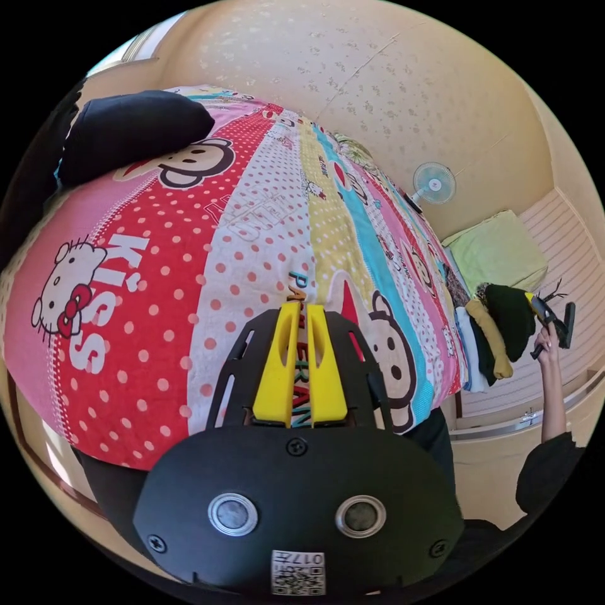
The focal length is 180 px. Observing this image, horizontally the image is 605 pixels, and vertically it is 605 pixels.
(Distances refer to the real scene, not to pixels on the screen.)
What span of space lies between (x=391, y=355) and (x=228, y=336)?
191 mm

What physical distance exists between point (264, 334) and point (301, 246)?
0.138 meters

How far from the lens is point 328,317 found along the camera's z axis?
109mm

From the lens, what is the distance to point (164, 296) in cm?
10.1

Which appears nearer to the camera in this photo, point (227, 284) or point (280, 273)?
point (227, 284)

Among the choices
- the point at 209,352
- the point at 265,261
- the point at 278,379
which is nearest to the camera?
the point at 278,379

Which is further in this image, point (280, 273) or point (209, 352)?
point (280, 273)

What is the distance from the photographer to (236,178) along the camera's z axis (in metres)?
0.201

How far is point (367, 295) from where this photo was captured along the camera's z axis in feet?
0.768

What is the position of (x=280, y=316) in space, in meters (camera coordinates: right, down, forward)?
(-0.015, 0.005, 0.108)

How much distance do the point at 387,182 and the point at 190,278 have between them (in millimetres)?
1499

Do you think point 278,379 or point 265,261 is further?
point 265,261

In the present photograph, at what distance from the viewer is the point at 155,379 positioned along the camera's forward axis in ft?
0.271

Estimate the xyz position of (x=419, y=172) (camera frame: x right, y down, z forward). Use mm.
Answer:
(941, -1108, 1011)

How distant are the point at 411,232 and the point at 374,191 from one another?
0.794 feet

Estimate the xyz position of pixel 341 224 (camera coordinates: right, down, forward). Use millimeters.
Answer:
(67, -151, 293)

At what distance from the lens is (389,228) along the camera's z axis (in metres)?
0.498

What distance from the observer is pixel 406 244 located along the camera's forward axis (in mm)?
524

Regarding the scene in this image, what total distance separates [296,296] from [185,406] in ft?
0.413

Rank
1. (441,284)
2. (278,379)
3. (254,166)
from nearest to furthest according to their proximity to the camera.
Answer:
(278,379)
(254,166)
(441,284)

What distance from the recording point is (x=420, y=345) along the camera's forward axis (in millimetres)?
275

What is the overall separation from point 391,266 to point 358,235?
115 mm

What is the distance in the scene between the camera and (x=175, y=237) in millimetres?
120
